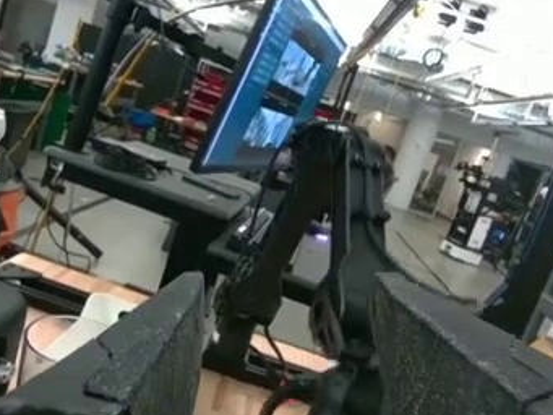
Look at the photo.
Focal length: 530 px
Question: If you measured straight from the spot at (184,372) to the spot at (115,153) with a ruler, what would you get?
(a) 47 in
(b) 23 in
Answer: (a) 47 in

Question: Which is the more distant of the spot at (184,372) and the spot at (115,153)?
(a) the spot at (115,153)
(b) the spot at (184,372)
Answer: (a) the spot at (115,153)

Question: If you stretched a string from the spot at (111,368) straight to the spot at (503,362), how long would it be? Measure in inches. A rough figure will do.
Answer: 2 in

